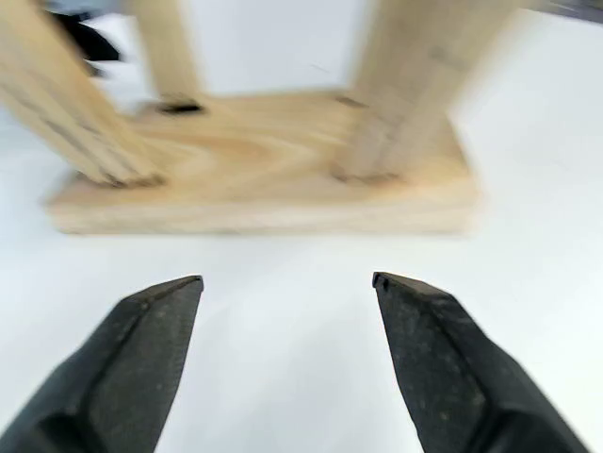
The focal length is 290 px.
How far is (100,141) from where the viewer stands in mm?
146

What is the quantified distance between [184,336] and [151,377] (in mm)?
20

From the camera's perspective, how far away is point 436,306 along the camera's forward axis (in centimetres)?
6.7

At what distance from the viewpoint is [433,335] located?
65mm

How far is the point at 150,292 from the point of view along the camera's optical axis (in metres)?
0.076

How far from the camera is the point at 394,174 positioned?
0.497 ft

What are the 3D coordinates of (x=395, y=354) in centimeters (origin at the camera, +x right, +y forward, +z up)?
(2.9, 8.7, -3.3)

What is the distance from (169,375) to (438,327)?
6.9 cm

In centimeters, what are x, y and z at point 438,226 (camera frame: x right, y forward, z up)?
(7.3, 15.0, 1.1)

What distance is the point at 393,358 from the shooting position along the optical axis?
3.45 inches

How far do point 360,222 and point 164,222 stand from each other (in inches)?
4.41

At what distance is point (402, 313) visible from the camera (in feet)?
0.266

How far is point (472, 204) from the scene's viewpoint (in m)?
0.144

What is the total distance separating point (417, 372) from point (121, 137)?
6.71 inches

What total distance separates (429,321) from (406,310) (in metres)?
0.012

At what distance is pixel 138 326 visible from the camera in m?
0.063

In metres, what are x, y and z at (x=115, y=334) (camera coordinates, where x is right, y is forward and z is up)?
(-0.039, 0.060, -0.018)
